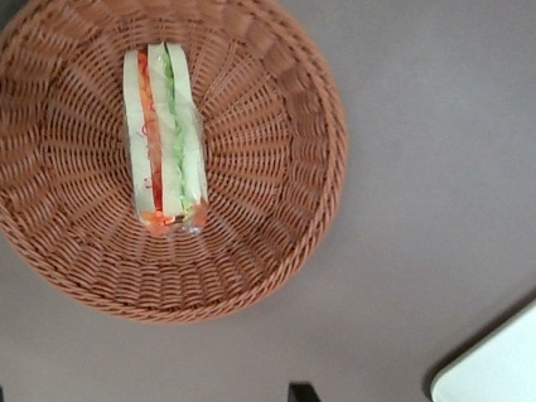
### Is the basket more than 5 inches in width? Return a boolean.
True

### Depth to the basket, please. Answer in inches.
16.6 inches.

### Say how far the basket at (x=47, y=231) is from the sandwich at (x=164, y=141). Answer in inches.
5.4 inches.

